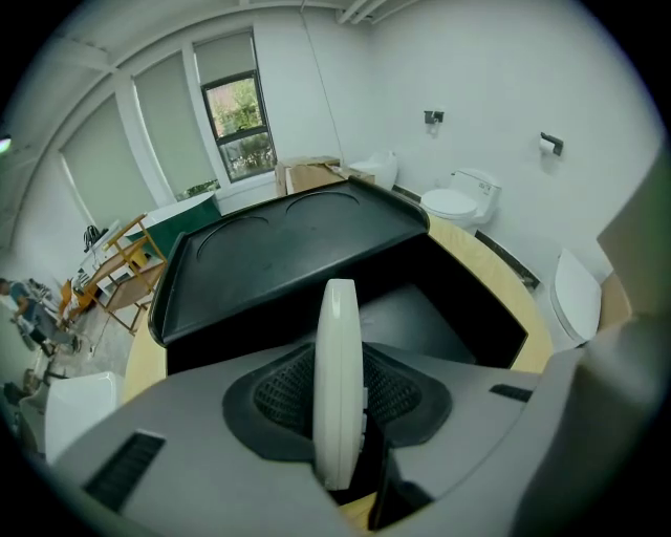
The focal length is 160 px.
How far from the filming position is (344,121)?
6.400ft

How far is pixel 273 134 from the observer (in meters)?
1.807

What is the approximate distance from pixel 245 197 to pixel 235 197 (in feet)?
0.582

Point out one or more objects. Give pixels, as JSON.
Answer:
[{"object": "black container", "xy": [294, 236]}, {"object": "slim white remote control", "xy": [339, 357]}]

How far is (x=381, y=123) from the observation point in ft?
6.433

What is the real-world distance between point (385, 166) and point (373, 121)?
109.1cm

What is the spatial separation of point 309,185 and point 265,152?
5.561ft

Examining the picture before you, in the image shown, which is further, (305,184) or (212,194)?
(212,194)

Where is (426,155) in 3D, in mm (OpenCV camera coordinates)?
(1172, -1401, 1591)

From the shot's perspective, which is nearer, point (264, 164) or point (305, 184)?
point (305, 184)

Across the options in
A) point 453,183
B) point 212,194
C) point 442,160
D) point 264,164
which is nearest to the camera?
point 453,183

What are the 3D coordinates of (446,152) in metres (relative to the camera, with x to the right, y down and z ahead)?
(1.276, -1.292, 1.337)

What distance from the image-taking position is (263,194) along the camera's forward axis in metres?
2.456

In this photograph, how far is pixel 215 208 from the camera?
1705mm

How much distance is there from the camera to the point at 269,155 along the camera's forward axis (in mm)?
2197

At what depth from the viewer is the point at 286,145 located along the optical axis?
1.974 m

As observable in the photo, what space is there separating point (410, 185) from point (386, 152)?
57.9 cm

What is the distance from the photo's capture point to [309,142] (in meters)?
2.046
